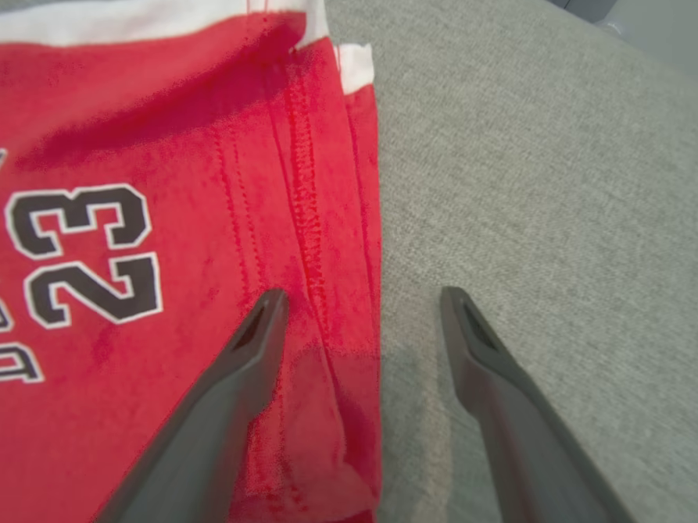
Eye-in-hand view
- measured depth of the garment at <82, 222> (cm): 11
- distance camera to the point at <488, 413> (cm): 8
- distance camera to the point at <648, 37> (cm): 39
- d(the garment at <82, 222>, the point at <488, 413>) (cm): 12
- the point at <402, 392> to the point at <644, 474> dist (cm): 8
- depth of the point at <644, 474> (cm): 11
